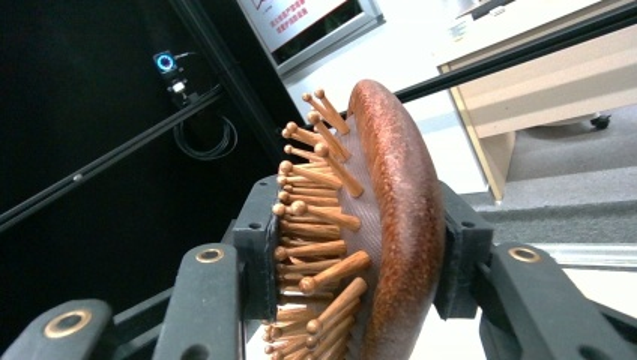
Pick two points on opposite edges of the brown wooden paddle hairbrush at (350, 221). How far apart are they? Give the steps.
True size: about 4.4 cm
Endpoints: (276, 215), (444, 229)
Apparent size = sqrt((444 - 276)^2 + (229 - 215)^2) = 169 px
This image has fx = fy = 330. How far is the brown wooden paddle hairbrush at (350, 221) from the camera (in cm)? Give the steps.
Depth = focal length * true size / apparent size = 330 * 4.4 / 169 = 8.6 cm
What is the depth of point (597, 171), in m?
1.283
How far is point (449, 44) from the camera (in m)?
1.155
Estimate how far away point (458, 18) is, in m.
1.149
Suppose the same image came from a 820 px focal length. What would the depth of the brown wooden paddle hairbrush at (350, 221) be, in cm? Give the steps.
Depth = focal length * true size / apparent size = 820 * 4.4 / 169 = 21.3 cm
